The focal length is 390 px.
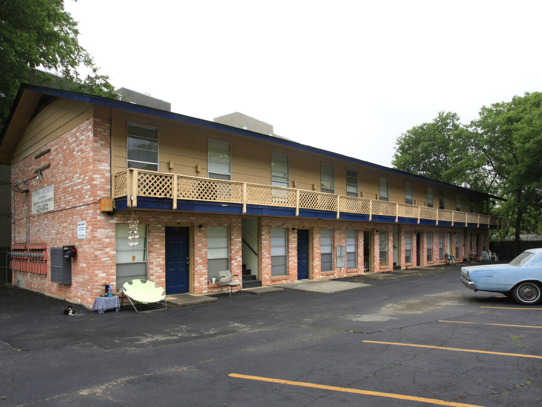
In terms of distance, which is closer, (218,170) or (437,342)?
(437,342)

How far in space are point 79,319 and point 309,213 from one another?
979cm

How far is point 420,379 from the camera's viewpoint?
546 centimetres

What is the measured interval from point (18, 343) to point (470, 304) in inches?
456

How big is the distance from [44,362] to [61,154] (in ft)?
29.2

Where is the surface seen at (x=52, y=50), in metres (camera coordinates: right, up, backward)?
(-10.02, 7.04, -17.60)

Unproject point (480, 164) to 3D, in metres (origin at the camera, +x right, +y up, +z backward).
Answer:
(18.07, 3.39, -34.82)

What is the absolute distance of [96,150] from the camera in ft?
37.5

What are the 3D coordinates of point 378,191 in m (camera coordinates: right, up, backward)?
(6.44, 0.73, -23.95)

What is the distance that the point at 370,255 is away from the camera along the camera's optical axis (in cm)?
2274

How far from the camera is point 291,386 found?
202 inches

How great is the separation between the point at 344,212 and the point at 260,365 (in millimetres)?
13425

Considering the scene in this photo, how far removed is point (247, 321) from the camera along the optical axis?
9670 mm

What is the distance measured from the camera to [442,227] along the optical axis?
2991 centimetres

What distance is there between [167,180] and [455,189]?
26.7 m

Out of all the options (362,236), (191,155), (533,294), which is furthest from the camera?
(362,236)

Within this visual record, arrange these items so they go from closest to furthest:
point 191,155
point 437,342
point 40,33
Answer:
point 437,342, point 191,155, point 40,33

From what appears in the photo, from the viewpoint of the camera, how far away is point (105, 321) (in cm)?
955

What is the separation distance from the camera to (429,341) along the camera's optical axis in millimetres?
7557

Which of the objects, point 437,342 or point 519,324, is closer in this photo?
point 437,342

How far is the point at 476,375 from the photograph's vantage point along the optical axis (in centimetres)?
562

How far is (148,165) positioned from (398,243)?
58.0ft

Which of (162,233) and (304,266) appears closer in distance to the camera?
(162,233)
